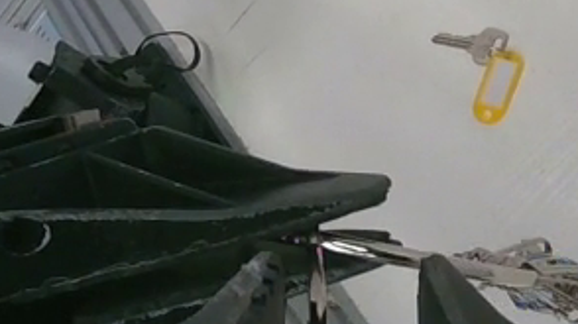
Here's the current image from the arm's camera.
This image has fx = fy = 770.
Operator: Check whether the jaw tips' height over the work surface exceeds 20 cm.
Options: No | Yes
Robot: Yes
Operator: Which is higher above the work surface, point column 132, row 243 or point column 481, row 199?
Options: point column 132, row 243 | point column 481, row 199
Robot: point column 132, row 243
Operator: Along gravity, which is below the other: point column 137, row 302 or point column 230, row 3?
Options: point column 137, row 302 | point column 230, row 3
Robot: point column 230, row 3
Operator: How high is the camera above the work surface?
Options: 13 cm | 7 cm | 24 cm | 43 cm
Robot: 43 cm
